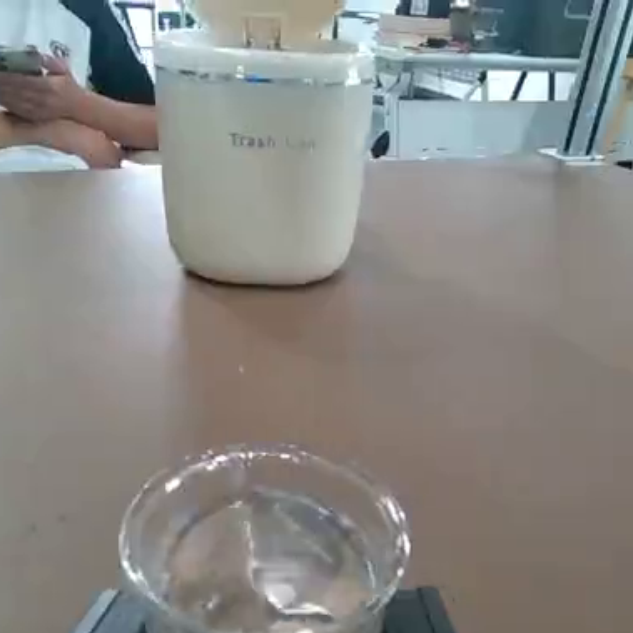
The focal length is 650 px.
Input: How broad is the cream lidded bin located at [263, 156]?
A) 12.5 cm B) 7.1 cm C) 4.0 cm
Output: A
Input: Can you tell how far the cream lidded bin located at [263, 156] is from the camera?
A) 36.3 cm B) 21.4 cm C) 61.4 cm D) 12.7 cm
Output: A
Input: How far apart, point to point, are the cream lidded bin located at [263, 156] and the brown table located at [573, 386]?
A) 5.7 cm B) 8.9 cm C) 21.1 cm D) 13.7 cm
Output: C
